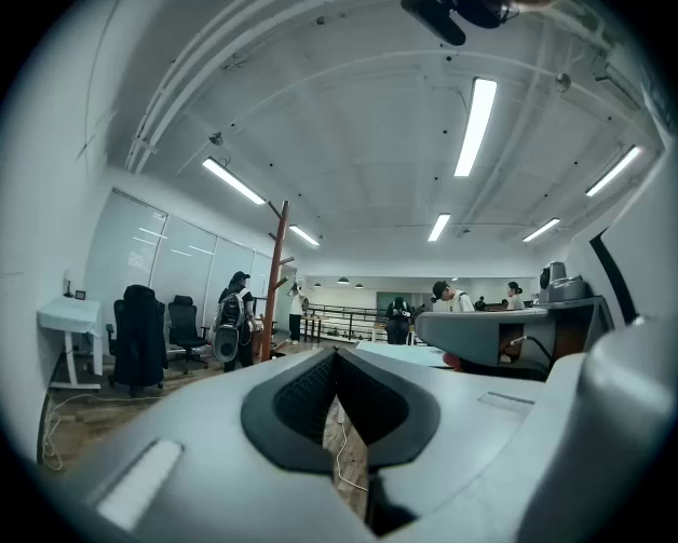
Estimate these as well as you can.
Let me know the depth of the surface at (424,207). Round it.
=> Roughly 375 cm.
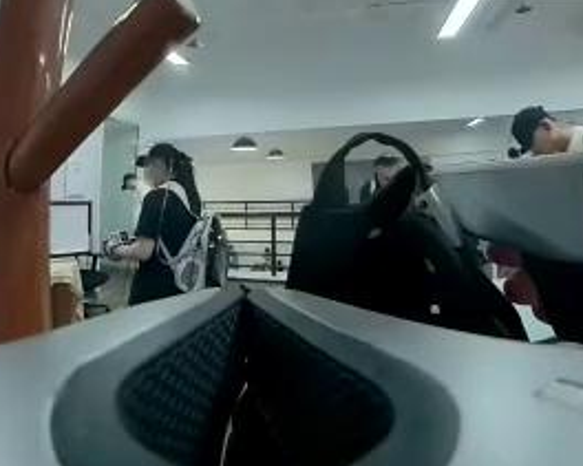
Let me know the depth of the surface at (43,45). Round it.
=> Roughly 10 cm.
